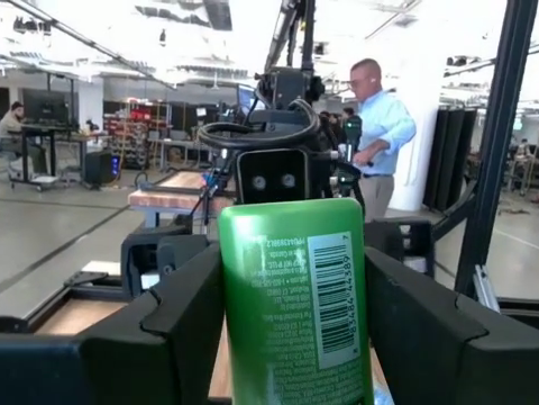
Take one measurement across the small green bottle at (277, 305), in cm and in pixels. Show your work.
Real span ≈ 3.5 cm
Endpoints: (226, 308), (365, 300)
Span in the image = √((365 − 226)² + (308 − 300)²) = 139 px
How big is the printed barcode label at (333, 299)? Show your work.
Real span ≈ 3.2 cm
Endpoints: (328, 235), (340, 364)
Span in the image = √((340 − 328)² + (364 − 235)²) = 130 px
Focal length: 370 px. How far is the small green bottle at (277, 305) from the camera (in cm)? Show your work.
Depth = focal length × real span ÷ span in the image = 370 × 3.5 ÷ 139 = 9.3 cm
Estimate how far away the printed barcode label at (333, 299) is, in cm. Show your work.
Depth = focal length × real span ÷ span in the image = 370 × 3.2 ÷ 130 = 9.1 cm
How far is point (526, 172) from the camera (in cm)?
513.8
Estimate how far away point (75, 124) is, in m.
5.114
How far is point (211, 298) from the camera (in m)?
0.084
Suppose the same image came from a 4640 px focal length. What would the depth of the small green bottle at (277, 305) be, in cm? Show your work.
Depth = focal length × real span ÷ span in the image = 4640 × 3.5 ÷ 139 = 116.8 cm
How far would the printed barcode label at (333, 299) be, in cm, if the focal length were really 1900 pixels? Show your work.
Depth = focal length × real span ÷ span in the image = 1900 × 3.2 ÷ 130 = 46.8 cm
